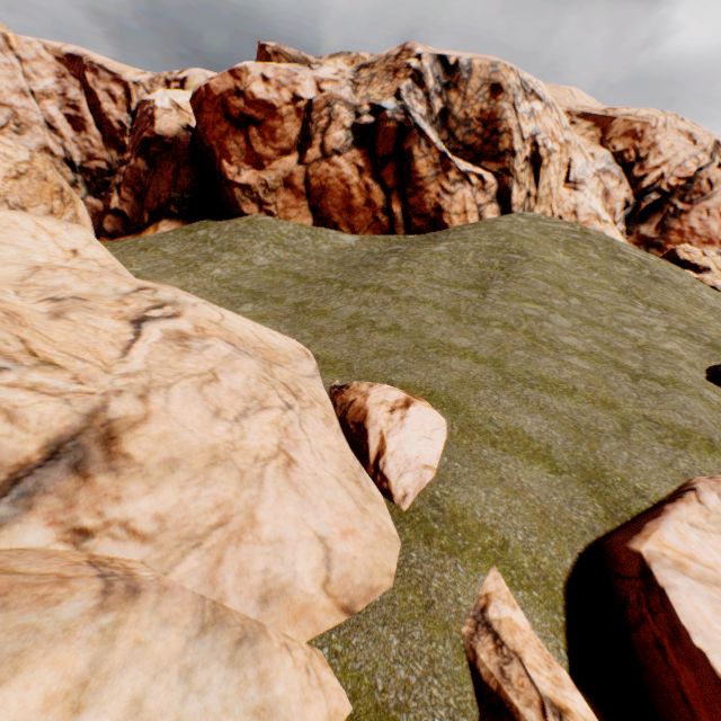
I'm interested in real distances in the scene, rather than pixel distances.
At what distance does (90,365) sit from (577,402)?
11.3m

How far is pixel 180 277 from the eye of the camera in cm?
1964

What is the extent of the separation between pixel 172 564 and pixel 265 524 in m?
1.27

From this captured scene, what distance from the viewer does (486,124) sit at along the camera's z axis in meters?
28.0

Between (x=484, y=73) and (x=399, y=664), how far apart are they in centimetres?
3587

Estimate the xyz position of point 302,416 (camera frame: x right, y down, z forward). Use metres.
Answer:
(-1.29, 1.24, 8.03)

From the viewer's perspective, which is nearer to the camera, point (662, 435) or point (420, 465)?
point (420, 465)

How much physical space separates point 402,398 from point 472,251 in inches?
630

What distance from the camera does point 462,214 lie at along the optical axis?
1105 inches

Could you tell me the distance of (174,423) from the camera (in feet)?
20.0

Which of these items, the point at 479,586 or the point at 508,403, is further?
the point at 508,403

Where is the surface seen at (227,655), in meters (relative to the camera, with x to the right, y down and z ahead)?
(-1.40, 3.09, 3.78)

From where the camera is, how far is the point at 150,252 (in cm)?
2322

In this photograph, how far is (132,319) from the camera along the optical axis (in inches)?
325

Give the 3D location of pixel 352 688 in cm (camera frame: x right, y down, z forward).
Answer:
(-10, 386, 423)

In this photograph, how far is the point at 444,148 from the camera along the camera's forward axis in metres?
26.9

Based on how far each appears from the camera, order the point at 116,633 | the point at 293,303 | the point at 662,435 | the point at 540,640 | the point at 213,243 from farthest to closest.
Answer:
the point at 213,243, the point at 293,303, the point at 662,435, the point at 540,640, the point at 116,633

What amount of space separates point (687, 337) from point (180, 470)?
19321 millimetres

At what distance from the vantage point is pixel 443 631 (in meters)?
4.73

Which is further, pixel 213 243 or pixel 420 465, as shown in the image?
pixel 213 243

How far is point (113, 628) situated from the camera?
3402 millimetres

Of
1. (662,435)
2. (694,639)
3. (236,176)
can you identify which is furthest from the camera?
(236,176)

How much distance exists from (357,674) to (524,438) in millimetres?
5949
